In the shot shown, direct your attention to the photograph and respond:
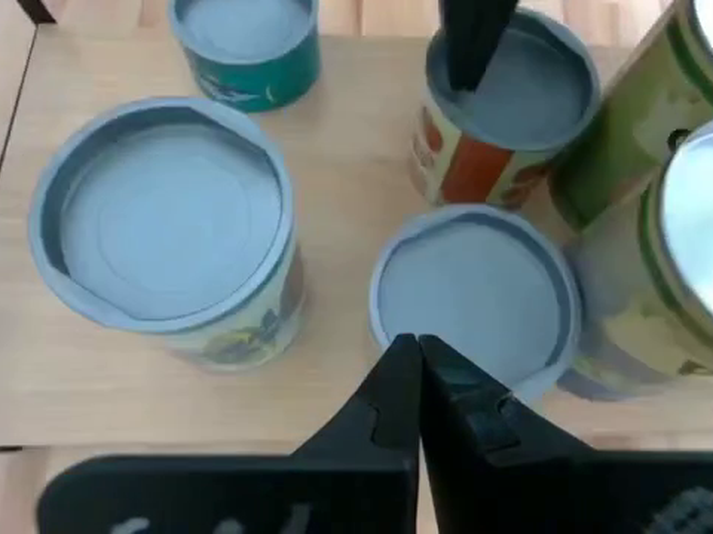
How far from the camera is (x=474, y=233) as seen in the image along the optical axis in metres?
0.157

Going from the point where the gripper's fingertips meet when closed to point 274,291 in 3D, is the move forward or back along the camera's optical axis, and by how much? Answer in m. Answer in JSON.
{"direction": "forward", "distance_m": 0.024}

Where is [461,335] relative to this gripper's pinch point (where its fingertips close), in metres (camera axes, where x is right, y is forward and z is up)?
(0.017, 0.037, -0.002)

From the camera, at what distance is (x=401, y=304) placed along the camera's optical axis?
0.149m

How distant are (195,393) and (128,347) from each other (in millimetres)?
34

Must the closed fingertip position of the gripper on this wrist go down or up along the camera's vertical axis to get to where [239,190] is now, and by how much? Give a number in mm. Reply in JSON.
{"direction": "up", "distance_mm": 40}

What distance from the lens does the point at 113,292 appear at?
12.1 centimetres

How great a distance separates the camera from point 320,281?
20.7 cm

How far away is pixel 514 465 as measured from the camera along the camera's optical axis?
51 mm

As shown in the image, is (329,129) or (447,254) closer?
(447,254)

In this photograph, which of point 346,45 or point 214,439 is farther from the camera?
point 346,45

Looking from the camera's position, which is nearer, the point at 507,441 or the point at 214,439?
the point at 507,441

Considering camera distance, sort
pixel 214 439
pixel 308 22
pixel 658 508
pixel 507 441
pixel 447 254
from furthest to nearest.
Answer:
pixel 308 22
pixel 214 439
pixel 447 254
pixel 507 441
pixel 658 508

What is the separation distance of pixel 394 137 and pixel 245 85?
72mm

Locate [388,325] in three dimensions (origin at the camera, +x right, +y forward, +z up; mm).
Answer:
(10, 146, -18)

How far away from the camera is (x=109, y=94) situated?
23.7 cm

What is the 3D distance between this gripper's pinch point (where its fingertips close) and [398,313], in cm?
3.9

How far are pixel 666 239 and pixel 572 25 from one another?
0.849 feet

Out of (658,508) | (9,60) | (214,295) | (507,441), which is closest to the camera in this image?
(658,508)

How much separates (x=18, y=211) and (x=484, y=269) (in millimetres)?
201

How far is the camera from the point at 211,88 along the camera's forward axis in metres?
0.225

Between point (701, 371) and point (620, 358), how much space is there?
0.023 meters

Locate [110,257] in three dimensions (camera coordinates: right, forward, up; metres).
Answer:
(-0.063, 0.125, 0.002)

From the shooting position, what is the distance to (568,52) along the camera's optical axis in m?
0.178

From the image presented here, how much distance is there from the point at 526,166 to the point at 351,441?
14.4cm

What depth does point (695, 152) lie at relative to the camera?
12.2 centimetres

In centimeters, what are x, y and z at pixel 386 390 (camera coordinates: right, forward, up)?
(0.5, 7.5, -2.0)
